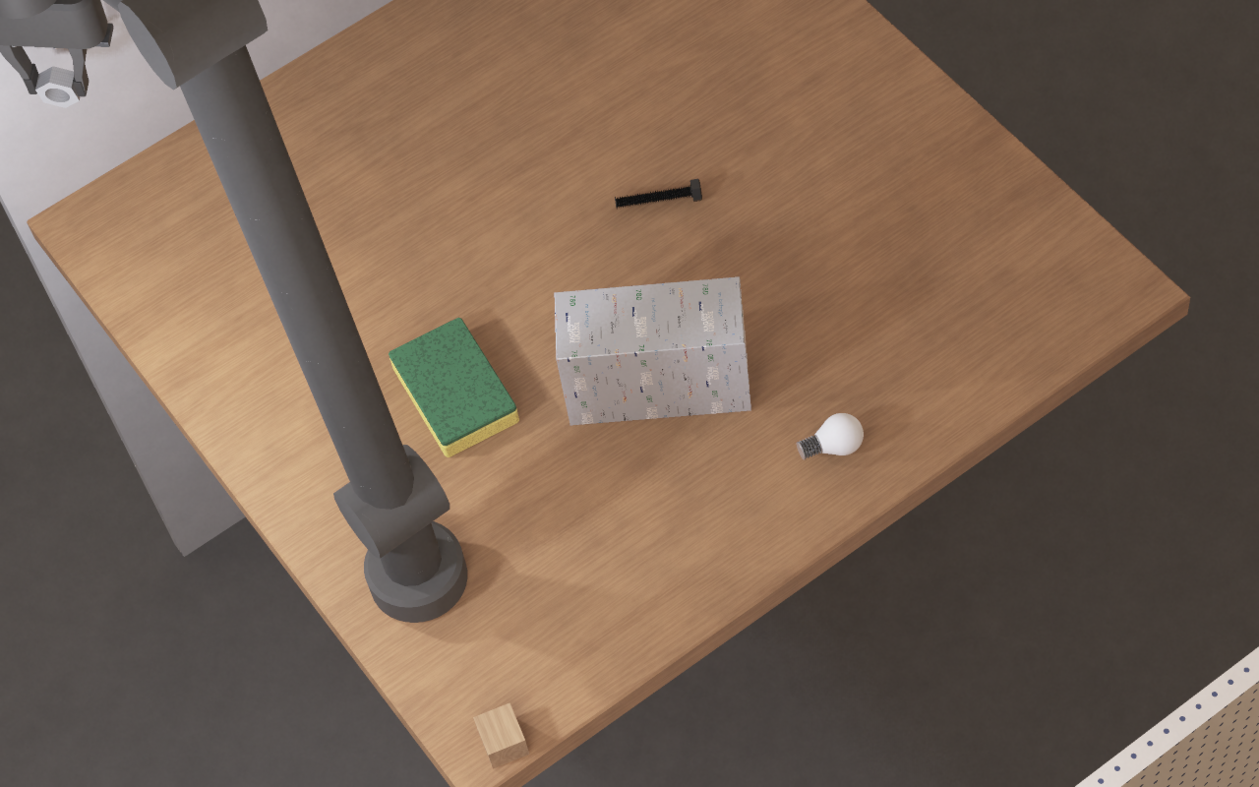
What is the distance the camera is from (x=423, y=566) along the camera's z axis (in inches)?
78.23

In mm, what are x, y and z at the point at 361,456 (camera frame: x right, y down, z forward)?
(-199, 47, 1851)

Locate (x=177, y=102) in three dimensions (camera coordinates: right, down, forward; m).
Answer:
(-0.417, -0.268, 2.303)

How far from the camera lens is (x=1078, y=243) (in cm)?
216.7

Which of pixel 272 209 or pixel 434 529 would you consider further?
pixel 434 529

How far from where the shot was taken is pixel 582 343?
203.3 centimetres

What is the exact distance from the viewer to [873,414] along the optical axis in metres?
2.094

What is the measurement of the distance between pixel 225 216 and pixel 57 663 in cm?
72.4

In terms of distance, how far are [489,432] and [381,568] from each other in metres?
0.163

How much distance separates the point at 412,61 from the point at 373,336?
1.017 feet

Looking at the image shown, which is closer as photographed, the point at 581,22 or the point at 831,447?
the point at 831,447

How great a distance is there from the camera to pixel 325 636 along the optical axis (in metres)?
2.748

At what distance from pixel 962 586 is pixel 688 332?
2.601ft

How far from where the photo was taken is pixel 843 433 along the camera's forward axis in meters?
2.048

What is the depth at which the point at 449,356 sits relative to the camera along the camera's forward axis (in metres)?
2.133

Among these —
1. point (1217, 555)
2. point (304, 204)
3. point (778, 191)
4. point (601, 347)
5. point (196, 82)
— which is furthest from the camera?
point (1217, 555)

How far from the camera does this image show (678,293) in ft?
6.728
